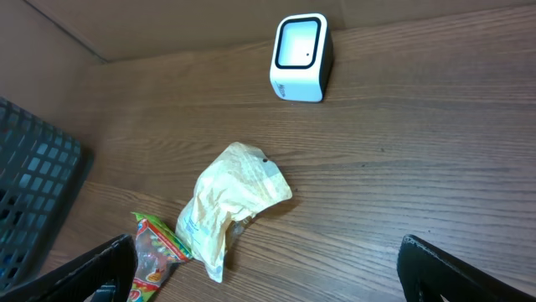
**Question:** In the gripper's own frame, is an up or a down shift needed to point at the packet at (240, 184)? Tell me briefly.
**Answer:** Move the gripper down.

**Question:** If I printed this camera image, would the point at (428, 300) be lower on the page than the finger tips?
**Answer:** Yes.

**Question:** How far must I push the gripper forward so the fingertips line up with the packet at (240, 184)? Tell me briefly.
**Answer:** 26.8 centimeters or so.

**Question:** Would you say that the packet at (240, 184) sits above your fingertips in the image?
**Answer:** Yes.

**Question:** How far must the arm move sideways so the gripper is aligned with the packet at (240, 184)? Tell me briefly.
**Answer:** About 3.8 centimeters left, I think.

